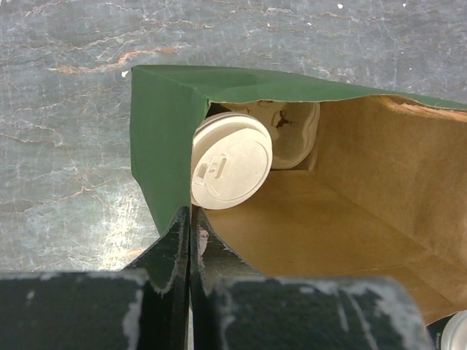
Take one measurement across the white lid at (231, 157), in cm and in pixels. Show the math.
Physical size ≈ 7.8 cm
Opposite edges: (231, 112), (231, 206)
Size in pixels = 206 - 112 = 94 px
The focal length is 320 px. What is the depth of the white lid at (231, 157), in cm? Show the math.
Depth = focal length · physical size / size in pixels = 320 · 7.8 / 94 = 26.6 cm
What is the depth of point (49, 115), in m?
0.419
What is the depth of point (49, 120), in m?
0.419
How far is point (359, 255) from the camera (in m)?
0.244
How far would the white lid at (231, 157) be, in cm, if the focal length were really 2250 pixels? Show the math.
Depth = focal length · physical size / size in pixels = 2250 · 7.8 / 94 = 186.7 cm
